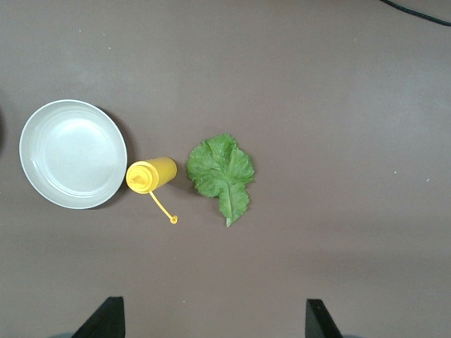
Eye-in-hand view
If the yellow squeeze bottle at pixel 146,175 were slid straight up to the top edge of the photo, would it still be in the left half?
Yes.
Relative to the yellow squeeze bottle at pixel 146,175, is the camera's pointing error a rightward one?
Yes.
